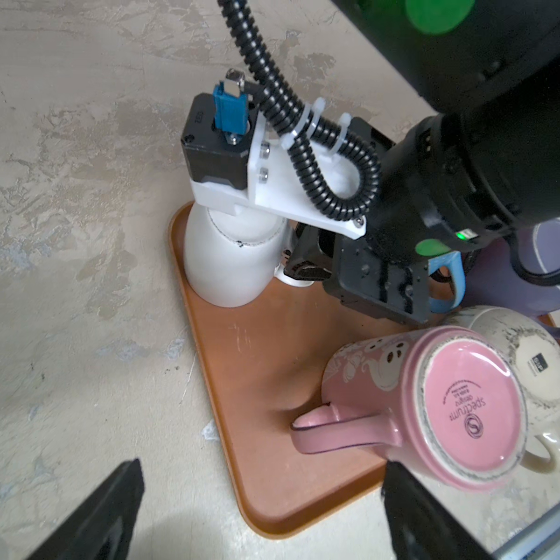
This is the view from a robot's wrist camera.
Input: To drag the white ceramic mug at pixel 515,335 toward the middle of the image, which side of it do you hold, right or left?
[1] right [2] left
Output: 2
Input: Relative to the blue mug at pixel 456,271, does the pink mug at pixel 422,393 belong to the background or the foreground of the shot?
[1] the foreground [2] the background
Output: 1
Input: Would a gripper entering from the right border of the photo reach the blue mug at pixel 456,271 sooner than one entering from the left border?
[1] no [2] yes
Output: 2
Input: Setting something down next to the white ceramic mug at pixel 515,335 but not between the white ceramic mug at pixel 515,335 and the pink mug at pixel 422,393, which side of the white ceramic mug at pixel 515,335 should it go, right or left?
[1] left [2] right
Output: 2
